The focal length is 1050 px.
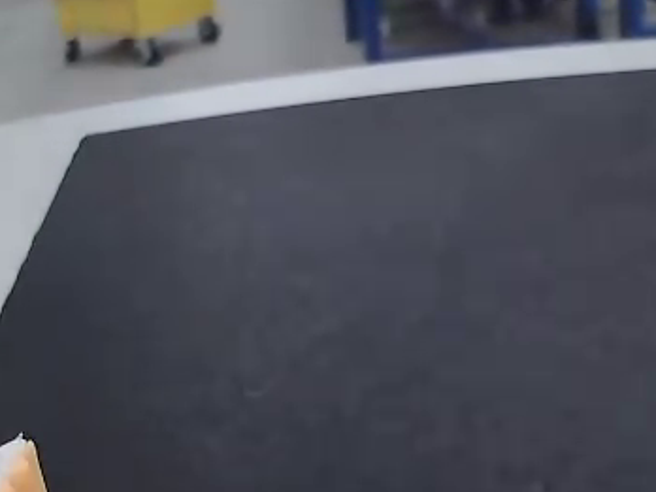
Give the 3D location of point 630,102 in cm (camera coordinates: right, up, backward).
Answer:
(26.1, 12.7, -87.2)

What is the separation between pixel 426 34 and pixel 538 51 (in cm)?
322.0

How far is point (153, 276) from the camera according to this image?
2.151 ft

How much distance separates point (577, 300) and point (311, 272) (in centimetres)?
16.3

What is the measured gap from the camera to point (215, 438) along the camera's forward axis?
0.48 m

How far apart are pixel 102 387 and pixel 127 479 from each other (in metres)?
0.09

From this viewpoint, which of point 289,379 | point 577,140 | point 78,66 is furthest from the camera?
point 78,66

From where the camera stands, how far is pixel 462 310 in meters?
0.57

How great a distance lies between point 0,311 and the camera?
0.64m

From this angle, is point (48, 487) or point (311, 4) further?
point (311, 4)

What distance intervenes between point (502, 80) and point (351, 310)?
47.2 cm

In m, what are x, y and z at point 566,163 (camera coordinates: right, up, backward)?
(0.176, 0.062, -0.756)

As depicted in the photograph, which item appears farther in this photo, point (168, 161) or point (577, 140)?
point (168, 161)

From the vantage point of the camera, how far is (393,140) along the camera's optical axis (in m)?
0.84

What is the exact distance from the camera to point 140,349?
22.42 inches

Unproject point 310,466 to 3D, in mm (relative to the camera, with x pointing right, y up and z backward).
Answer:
(-9, -97, -455)

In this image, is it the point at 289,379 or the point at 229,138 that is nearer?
the point at 289,379

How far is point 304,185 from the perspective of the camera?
768 millimetres

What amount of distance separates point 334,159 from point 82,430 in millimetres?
370

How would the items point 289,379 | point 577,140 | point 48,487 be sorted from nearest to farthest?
1. point 48,487
2. point 289,379
3. point 577,140

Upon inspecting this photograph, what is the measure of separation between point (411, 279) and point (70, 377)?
207 mm

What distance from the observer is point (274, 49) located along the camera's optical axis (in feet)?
14.49

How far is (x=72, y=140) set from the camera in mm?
974
